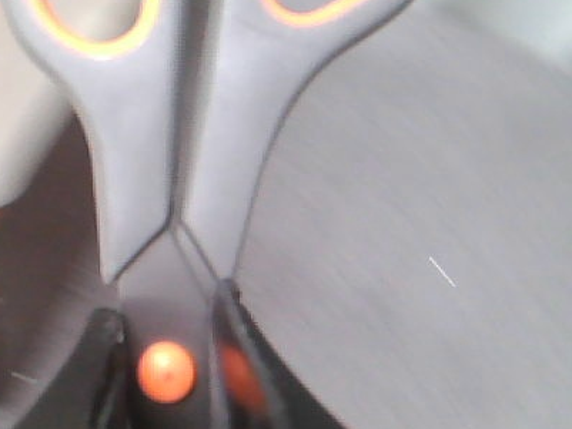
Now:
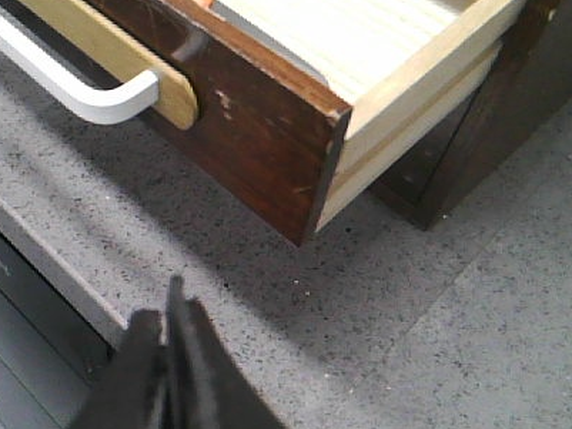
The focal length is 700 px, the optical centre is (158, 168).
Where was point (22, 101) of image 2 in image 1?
out of view
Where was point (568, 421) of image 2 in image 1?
out of view
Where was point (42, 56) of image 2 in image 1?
out of view
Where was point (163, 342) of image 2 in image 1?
on the gripper
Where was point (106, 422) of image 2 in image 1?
on the gripper
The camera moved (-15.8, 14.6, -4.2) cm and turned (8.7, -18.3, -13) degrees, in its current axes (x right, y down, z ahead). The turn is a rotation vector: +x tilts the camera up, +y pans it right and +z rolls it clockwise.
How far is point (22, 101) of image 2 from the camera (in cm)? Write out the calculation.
In image 1: out of view, so can't triangulate
Depth ≈ 48.0 cm
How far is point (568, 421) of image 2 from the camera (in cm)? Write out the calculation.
In image 1: out of view, so can't triangulate
Depth ≈ 35.0 cm
